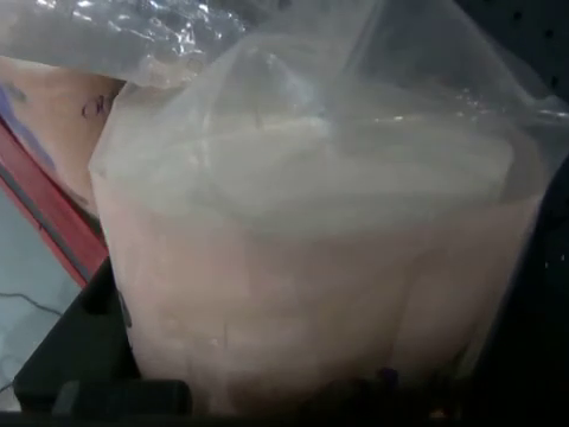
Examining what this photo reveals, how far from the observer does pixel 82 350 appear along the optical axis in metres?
0.074

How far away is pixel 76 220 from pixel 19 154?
99 millimetres

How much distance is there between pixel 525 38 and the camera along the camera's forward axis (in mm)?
307

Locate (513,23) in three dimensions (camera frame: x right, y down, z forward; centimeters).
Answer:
(16.9, -14.1, 30.5)

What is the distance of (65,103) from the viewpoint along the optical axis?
8.91 inches

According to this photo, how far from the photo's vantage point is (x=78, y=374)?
0.070m

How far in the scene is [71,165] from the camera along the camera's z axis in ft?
0.932

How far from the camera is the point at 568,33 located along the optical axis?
0.290 m

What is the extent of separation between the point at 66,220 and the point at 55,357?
1.096 ft

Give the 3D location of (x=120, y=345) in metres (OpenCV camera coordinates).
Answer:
(-0.033, 0.026, 0.076)

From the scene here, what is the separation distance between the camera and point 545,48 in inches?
11.91

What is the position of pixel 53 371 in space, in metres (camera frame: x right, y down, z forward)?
(-0.042, 0.029, 0.070)

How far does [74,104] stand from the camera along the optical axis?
228mm

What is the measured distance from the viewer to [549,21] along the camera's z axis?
11.54 inches
